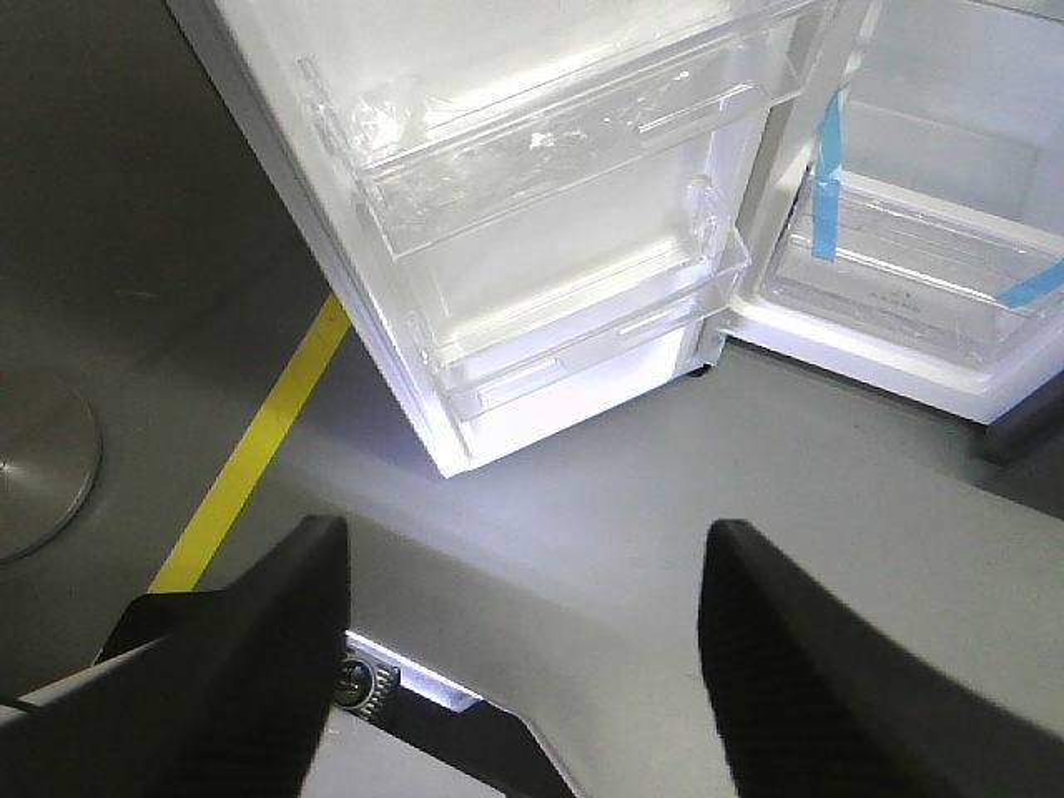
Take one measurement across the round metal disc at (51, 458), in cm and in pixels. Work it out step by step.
Real span ≈ 24.8 cm
Edges: (51, 371), (51, 541)
Apparent span = 541 − 371 = 170 px
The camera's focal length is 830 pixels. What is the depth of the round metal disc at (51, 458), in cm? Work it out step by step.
Depth = focal length × real span / apparent span = 830 × 24.8 / 170 = 121.1 cm
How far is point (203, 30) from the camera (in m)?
0.404
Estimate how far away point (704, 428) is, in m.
1.131
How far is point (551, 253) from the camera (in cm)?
75.0
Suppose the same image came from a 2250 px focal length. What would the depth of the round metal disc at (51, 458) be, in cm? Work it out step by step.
Depth = focal length × real span / apparent span = 2250 × 24.8 / 170 = 328.2 cm
